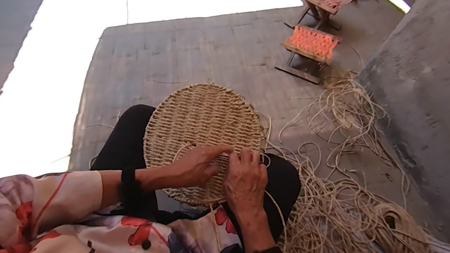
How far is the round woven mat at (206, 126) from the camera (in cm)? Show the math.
Edges: (205, 83), (205, 206)
True size ≈ 29.8 cm
Apparent size = 206 − 83 = 123 px
Focal length ≈ 200 px
Distance from the camera = focal length × true size / apparent size = 200 × 29.8 / 123 = 48.5 cm
